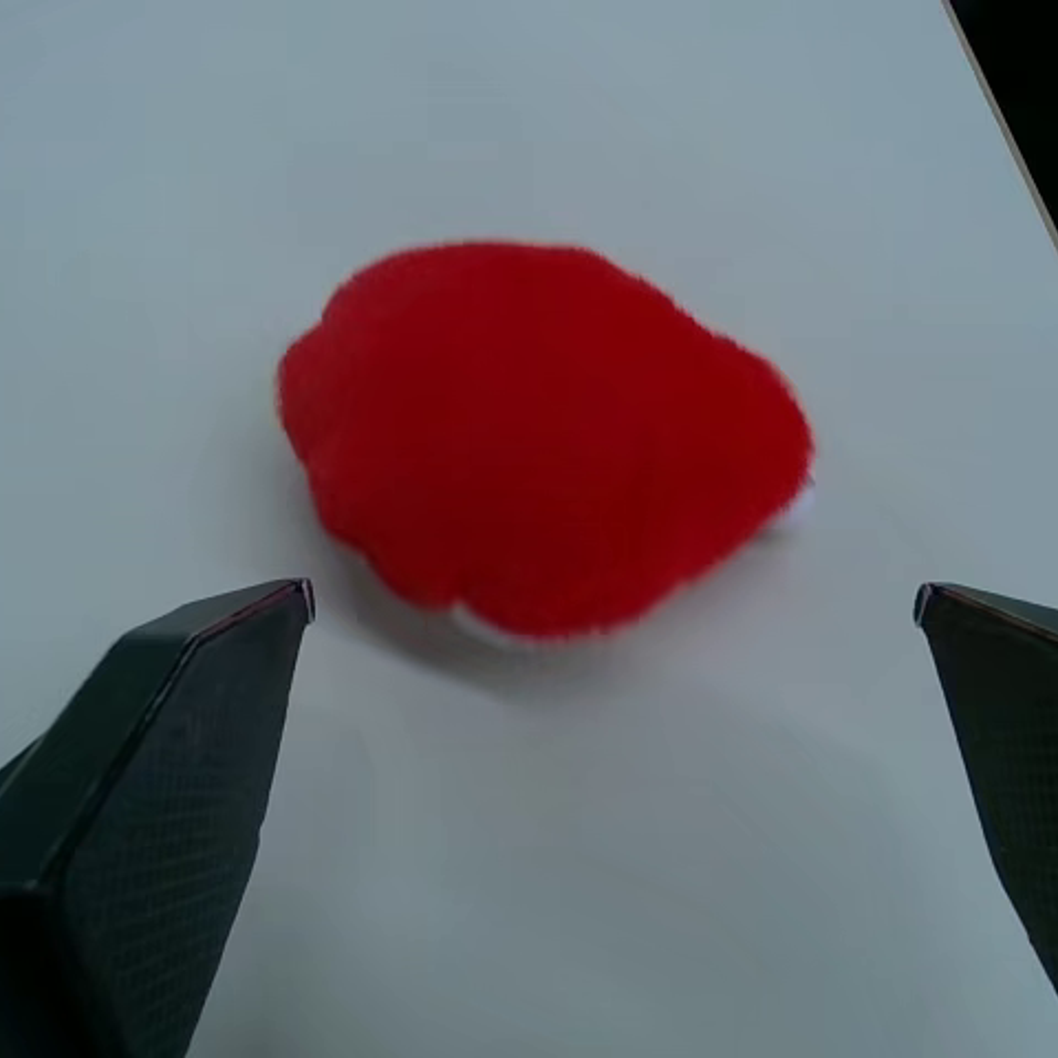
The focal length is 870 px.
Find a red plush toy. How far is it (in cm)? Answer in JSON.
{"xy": [536, 441], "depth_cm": 12.4}
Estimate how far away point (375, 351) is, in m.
0.13
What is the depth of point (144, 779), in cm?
6.2
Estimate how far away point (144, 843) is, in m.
0.06
